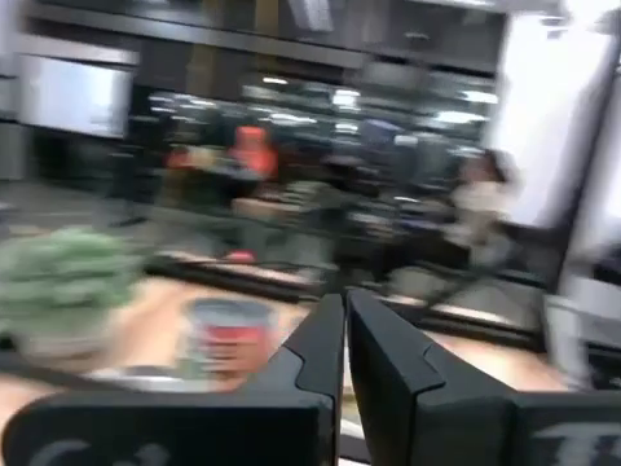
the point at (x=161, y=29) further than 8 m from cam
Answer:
No
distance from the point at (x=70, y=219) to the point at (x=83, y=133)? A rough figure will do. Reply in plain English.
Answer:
About 1.0 m.
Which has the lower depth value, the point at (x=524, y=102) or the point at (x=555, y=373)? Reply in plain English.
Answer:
Should be the point at (x=555, y=373).
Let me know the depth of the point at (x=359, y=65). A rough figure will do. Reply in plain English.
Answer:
Estimated at 4.4 m.
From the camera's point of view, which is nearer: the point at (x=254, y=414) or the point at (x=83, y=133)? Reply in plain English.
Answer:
Pretty sure it's the point at (x=254, y=414).
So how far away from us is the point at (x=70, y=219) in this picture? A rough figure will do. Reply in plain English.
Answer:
Maybe 4.0 m.
